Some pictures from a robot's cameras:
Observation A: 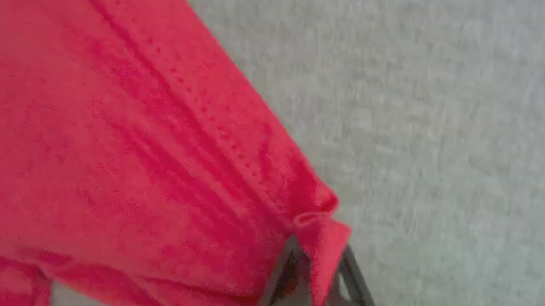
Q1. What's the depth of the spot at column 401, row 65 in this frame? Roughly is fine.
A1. 103 mm

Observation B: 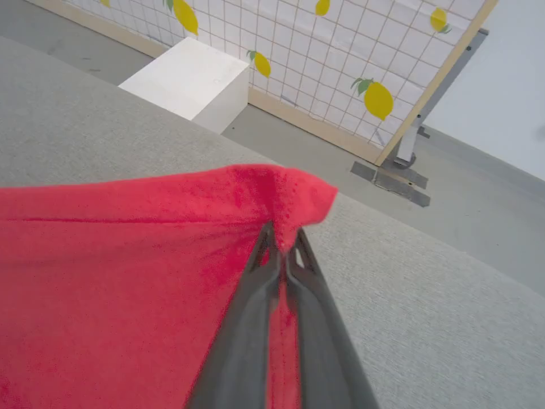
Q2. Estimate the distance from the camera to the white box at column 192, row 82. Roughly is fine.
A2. 749 mm

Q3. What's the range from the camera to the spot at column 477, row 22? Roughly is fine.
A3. 510 mm

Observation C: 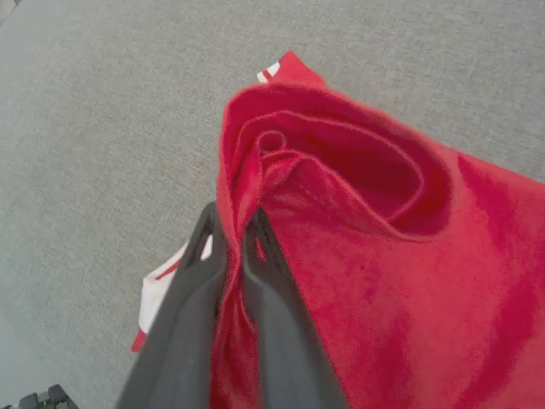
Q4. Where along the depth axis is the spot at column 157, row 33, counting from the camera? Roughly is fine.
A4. 284 mm

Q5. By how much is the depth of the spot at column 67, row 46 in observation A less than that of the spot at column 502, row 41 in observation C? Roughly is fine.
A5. 109 mm

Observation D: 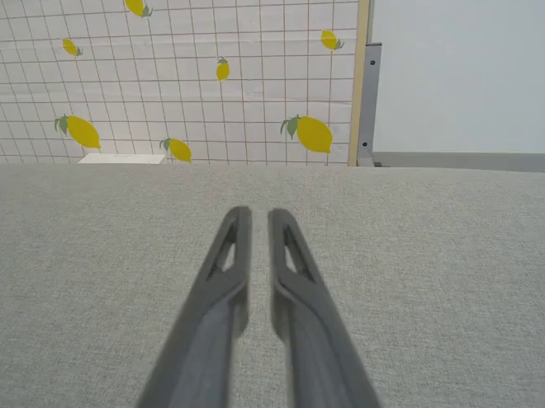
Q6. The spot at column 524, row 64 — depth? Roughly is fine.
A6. 993 mm

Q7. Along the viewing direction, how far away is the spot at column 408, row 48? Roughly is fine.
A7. 1000 mm

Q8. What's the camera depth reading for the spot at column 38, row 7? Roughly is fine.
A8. 862 mm

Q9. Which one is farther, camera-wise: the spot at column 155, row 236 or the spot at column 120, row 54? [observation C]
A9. The spot at column 120, row 54

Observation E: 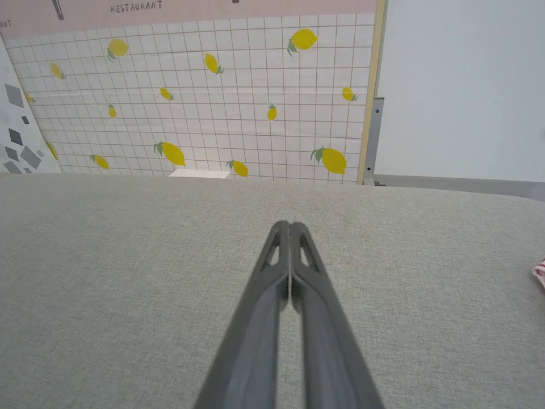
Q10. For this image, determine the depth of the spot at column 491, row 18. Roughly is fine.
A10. 787 mm

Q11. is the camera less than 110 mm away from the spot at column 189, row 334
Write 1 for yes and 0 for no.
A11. 0

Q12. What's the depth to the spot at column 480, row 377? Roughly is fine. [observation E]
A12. 188 mm

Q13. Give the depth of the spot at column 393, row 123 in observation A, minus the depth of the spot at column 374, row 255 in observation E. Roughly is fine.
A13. -192 mm

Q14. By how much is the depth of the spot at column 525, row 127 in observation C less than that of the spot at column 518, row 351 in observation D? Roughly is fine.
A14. 61 mm

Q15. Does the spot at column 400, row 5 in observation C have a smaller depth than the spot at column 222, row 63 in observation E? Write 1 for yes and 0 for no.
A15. 1

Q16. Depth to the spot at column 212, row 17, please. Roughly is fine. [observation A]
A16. 100 mm

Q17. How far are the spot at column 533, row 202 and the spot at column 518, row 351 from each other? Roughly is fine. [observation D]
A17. 193 mm

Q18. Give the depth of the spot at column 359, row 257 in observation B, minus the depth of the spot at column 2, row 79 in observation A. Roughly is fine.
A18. 222 mm

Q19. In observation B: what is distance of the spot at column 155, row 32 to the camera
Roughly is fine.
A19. 897 mm

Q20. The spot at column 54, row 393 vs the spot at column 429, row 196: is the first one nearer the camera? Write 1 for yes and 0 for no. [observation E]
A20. 1

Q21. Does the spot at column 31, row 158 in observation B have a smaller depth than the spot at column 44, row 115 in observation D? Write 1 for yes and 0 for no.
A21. 1

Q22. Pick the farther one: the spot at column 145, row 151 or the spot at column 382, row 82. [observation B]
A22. The spot at column 382, row 82

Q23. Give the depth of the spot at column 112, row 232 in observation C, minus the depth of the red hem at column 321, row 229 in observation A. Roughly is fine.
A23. 150 mm

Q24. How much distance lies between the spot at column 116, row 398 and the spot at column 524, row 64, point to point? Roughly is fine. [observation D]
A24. 1126 mm

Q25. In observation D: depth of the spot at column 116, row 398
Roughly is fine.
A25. 221 mm

